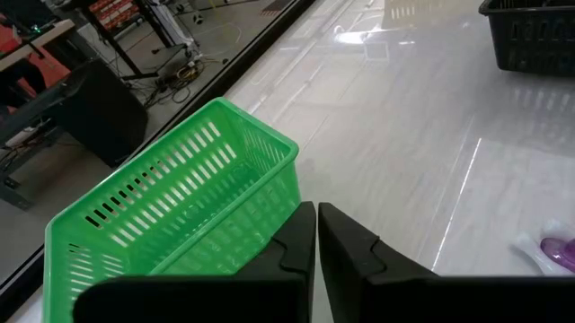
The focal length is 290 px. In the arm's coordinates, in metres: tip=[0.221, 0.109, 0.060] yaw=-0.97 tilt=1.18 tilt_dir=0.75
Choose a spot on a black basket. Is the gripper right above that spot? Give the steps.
Black basket: pixel (532, 23)
Where the gripper would land: (354, 287)
Gap right in the image ≈ 0.139 m
Gap up in the image ≈ 0.121 m
Image right, in the arm's axes = (cos(yaw), sin(yaw)) = (cos(-0.97), sin(-0.97)) = (0.565, -0.825)
Image up, in the arm's axes = (-sin(yaw), cos(yaw)) = (0.825, 0.565)
Move = gap right × image right + gap up × image up = 0.139 × (0.565, -0.825) + 0.121 × (0.825, 0.565) = (0.178, -0.046) m
Goal = tip + move = (0.221, 0.109) + (0.178, -0.046) = (0.399, 0.063) m
Distance to move = √(0.178² + (-0.046)²) = 0.184 m
Lined up (within 0.02 m)? 0.184 ≥ 0.02, so no
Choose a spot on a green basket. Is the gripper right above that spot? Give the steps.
Green basket: pixel (186, 212)
Where the gripper would land: (354, 287)
Gap right in the image ≈ -0.127 m
Gap up in the image ≈ 0.081 m
Image right, in the arm's axes = (cos(yaw), sin(yaw)) = (cos(-0.97), sin(-0.97)) = (0.565, -0.825)
Image up, in the arm's axes = (-sin(yaw), cos(yaw)) = (0.825, 0.565)
Move = gap right × image right + gap up × image up = -0.127 × (0.565, -0.825) + 0.081 × (0.825, 0.565) = (-0.005, 0.151) m
Goal = tip + move = (0.221, 0.109) + (-0.005, 0.151) = (0.216, 0.260) m
Distance to move = √((-0.005)² + 0.151²) = 0.151 m
Lined up (within 0.02 m)? 0.151 ≥ 0.02, so no
